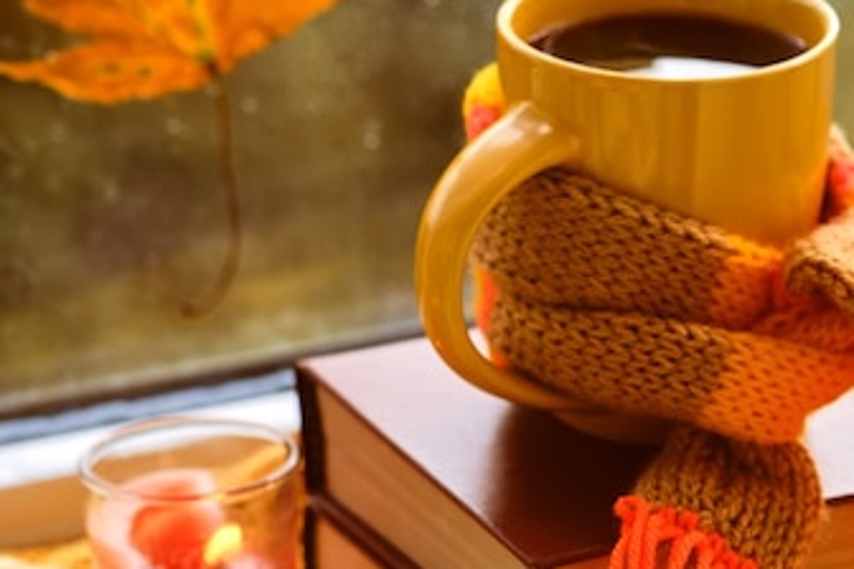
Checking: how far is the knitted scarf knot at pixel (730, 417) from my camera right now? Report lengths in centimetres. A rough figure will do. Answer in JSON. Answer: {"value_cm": 77}
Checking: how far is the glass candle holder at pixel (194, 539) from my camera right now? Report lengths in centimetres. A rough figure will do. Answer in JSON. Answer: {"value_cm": 86}
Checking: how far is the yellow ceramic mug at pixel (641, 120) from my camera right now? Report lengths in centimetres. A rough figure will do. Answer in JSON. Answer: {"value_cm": 77}
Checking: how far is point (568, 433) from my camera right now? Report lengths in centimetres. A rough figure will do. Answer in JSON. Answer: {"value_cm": 82}
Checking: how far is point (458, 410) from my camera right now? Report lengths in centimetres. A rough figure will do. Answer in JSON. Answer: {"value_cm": 84}
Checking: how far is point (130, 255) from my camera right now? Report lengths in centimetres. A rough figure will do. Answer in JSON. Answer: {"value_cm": 97}
